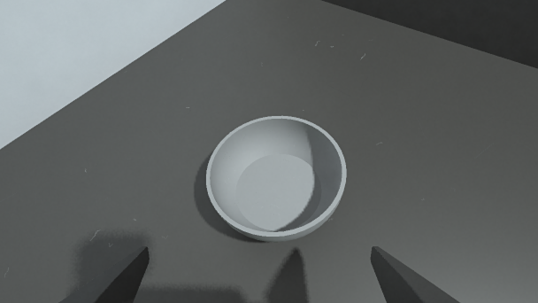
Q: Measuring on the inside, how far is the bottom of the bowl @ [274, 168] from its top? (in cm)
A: 2.9
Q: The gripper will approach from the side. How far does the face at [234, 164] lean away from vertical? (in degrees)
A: 33
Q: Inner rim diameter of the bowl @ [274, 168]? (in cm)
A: 8.5
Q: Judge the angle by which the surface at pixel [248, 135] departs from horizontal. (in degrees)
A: 80
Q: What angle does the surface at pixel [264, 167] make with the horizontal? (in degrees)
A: 0
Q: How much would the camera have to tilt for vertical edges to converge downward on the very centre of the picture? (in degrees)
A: 36
